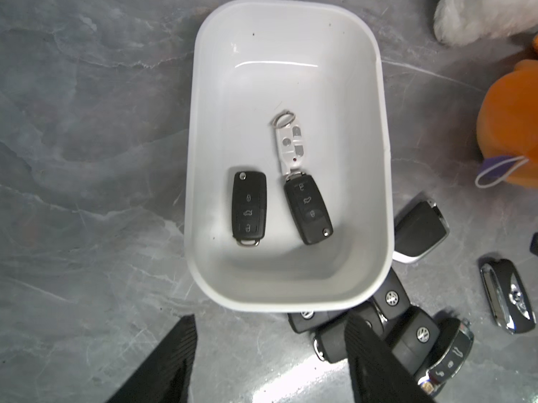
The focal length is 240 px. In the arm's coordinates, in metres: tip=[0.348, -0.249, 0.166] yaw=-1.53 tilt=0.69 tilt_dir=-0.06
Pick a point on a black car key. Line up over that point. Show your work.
Black car key: at (249, 203)
Going straight down, the gripper lands at: (263, 279)
Gap right in the picture ≈ -0.015 m
Gap up in the picture ≈ 0.068 m
Picture right, in the arm's axes = (cos(yaw), sin(yaw)) = (cos(-1.53), sin(-1.53)) = (0.041, -0.999)
Picture up, in the arm's axes = (-sin(yaw), cos(yaw)) = (0.999, 0.041)
Move = gap right × picture right + gap up × picture up = -0.015 × (0.041, -0.999) + 0.068 × (0.999, 0.041) = (0.067, 0.018) m
Target = tip + move = (0.348, -0.249) + (0.067, 0.018) = (0.415, -0.231) m
Distance to move = √(0.067² + 0.018²) = 0.069 m
Lined up to begin with (within 0.02 m)? 0.069 ≥ 0.02, so no
